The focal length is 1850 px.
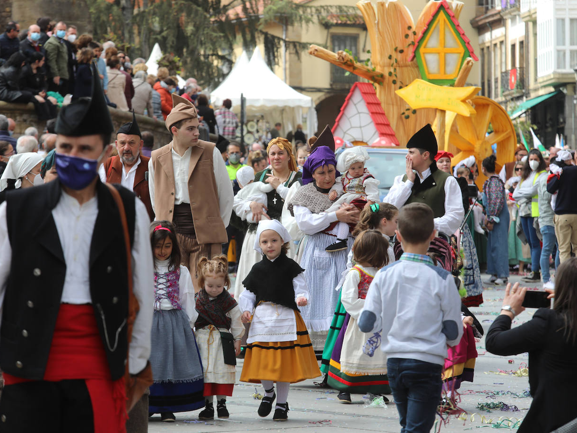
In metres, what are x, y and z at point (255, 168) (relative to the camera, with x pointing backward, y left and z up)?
(-29.28, 0.52, 0.76)

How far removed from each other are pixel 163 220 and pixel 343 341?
63.6 inches

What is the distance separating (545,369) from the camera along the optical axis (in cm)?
860

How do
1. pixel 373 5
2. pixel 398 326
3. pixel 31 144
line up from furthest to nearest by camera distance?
pixel 373 5
pixel 31 144
pixel 398 326

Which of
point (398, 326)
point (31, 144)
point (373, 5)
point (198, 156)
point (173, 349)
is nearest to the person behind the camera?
point (398, 326)

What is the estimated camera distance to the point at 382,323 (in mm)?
9070

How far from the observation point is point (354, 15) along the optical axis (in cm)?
7381

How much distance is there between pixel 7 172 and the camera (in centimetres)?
1169

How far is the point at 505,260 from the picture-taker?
30.2 m

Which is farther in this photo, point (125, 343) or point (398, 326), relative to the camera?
point (398, 326)

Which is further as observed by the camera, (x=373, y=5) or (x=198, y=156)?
(x=373, y=5)

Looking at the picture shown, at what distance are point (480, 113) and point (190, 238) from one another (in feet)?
75.0

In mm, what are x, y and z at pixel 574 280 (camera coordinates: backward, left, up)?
(-8383, -1295, -290)

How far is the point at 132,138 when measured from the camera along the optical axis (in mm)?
14289

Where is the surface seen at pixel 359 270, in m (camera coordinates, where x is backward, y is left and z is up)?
(-13.24, -0.51, -0.38)

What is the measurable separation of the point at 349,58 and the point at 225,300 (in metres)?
25.1

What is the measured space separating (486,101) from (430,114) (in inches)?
89.8

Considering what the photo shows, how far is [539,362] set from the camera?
8.67 meters

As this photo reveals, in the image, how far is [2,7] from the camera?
1854 inches

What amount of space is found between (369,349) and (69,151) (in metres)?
4.09

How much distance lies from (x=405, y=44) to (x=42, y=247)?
32.8 metres

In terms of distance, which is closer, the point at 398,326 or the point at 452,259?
the point at 398,326

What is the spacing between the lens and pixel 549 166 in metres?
26.9
